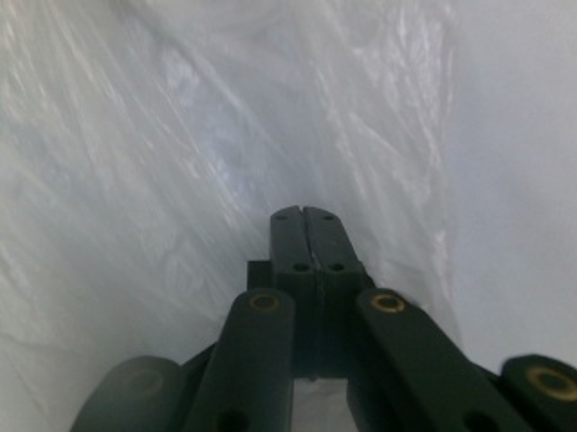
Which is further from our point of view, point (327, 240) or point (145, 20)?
point (145, 20)

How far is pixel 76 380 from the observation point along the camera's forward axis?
0.423ft

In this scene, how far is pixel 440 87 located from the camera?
12.9 cm

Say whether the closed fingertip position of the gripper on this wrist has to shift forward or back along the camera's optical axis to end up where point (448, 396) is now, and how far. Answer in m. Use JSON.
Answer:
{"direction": "back", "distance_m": 0.062}

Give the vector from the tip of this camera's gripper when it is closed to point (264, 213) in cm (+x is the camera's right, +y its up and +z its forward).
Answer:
(-1.1, 0.7, 2.4)

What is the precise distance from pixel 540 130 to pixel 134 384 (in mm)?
144

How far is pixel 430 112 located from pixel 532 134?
3.6 cm

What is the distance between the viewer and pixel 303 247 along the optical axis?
91 millimetres

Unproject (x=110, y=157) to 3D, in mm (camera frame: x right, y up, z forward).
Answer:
(-61, 20, 130)

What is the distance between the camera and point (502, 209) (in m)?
0.136

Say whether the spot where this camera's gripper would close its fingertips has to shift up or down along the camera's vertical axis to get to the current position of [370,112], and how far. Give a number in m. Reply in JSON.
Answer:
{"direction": "up", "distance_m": 0.042}

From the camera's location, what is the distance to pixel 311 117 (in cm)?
13.6

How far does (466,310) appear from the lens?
136 millimetres

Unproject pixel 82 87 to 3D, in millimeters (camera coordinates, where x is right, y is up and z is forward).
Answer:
(-71, 45, 131)

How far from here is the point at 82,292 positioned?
129mm

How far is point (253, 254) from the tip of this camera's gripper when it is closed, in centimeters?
2.8

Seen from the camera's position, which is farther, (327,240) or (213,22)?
(213,22)

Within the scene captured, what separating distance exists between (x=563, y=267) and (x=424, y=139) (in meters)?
0.062

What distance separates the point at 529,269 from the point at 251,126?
0.105 metres

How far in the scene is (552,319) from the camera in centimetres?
13.3

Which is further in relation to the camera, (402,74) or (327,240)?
(402,74)

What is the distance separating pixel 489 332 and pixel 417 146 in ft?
0.224

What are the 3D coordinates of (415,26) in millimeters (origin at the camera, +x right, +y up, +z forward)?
(42, 63, 132)

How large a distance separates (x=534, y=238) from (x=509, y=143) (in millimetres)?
33

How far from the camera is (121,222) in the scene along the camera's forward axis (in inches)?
5.11
